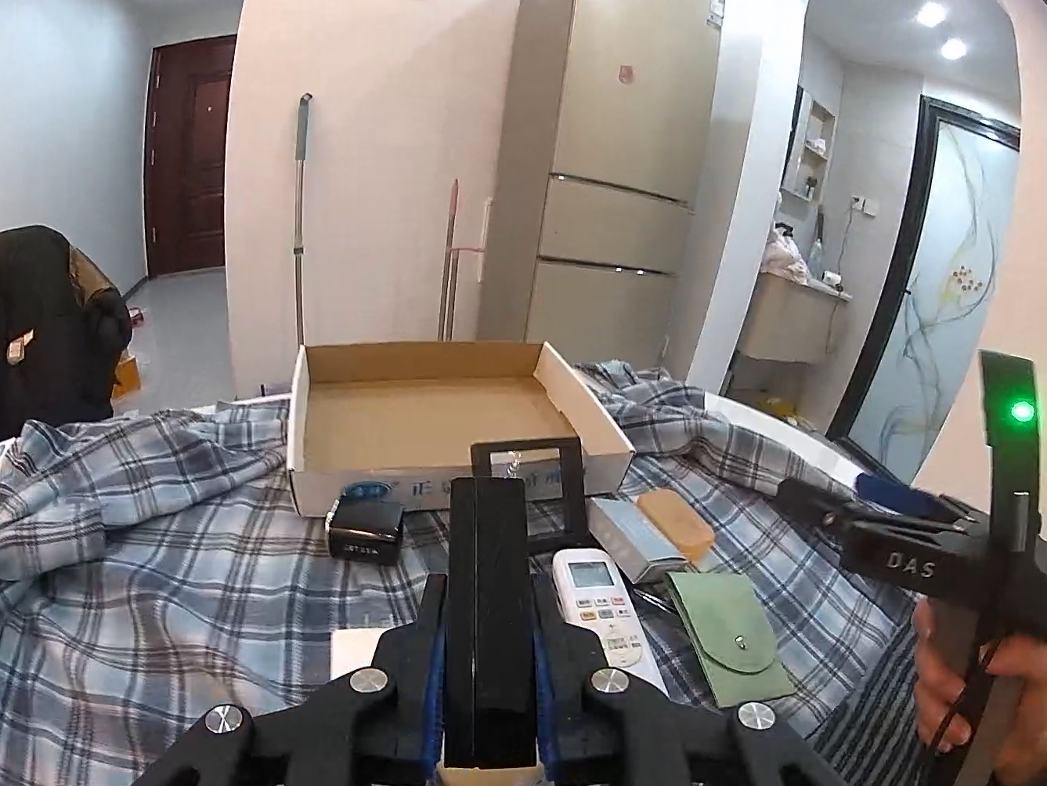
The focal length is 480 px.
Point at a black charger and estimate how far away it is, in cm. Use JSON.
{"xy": [366, 534], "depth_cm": 26.1}
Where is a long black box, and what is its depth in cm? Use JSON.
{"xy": [491, 584], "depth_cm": 9.8}
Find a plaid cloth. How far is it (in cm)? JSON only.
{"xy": [135, 561], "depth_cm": 23.4}
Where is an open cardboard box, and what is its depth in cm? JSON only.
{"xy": [424, 421], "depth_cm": 40.4}
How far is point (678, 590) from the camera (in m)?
0.263
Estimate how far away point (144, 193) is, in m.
2.812
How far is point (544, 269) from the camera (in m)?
1.290
